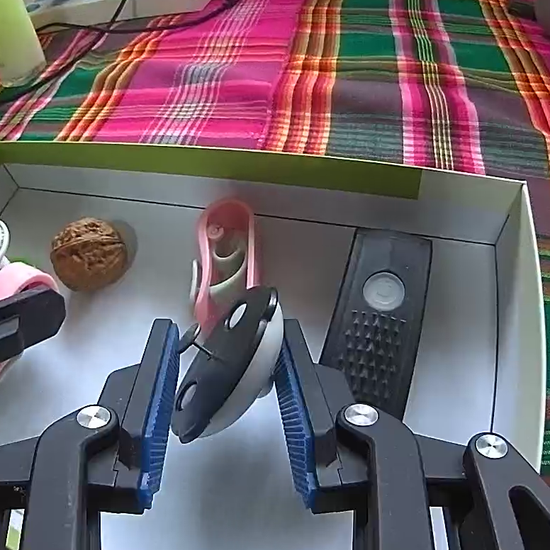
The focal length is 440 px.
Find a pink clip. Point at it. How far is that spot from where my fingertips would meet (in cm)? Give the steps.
Where the fingertips would meet: at (224, 344), depth ≈ 12.9 cm
Pink clip: at (225, 268), depth ≈ 14.8 cm
Forward = object depth - fingertip depth = 14.8 - 12.9 = 1.9 cm
Right of the fingertips ≈ 0.1 cm
Down from the fingertips ≈ -2.2 cm
Distance = sqrt(forward^2 + right^2 + down^2) = sqrt(1.9^2 + 0.1^2 + (-2.2)^2) = 2.9 cm
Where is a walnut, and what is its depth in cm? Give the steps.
Position in the image: (88, 251)
Opposite edges: (75, 221), (102, 287)
Apparent size = sqrt((102 - 75)^2 + (287 - 221)^2) = 71 px
Real size ≈ 2.8 cm
Distance from the camera = focal length * real size / apparent size = 440 * 2.8 / 71 = 17.4 cm
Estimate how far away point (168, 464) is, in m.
0.123
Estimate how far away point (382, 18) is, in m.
0.271
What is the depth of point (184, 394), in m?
0.108
